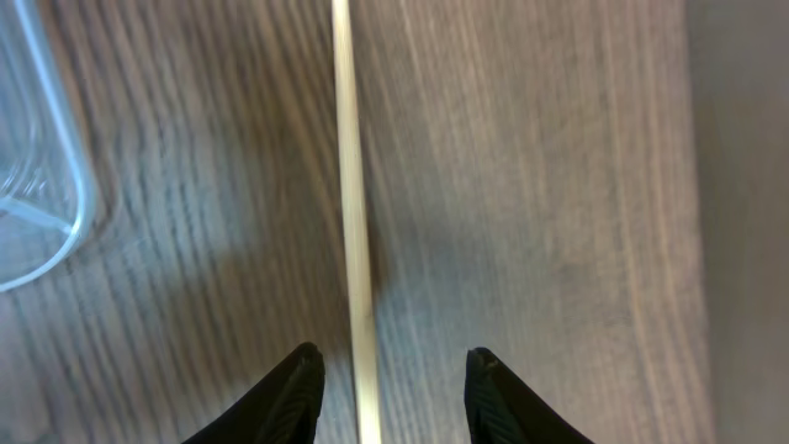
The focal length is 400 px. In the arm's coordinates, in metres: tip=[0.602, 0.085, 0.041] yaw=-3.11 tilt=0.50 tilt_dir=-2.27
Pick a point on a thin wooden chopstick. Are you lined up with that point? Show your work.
Thin wooden chopstick: at (351, 179)
Spot straight below the gripper: (349, 312)
Gap right in the image ≈ 0.000 m
Gap up in the image ≈ 0.044 m
Image right, in the arm's axes = (cos(yaw), sin(yaw)) = (cos(-3.11), sin(-3.11)) = (-1.000, -0.032)
Image up, in the arm's axes = (-sin(yaw), cos(yaw)) = (0.032, -1.000)
Move = gap right × image right + gap up × image up = 0.000 × (-1.000, -0.032) + 0.044 × (0.032, -1.000) = (0.001, -0.044) m
Target = tip + move = (0.602, 0.085) + (0.001, -0.044) = (0.603, 0.041) m
Length of the move = √(0.001² + (-0.044)²) = 0.044 m
Lined up (within 0.02 m)? 0.044 ≥ 0.02, so no
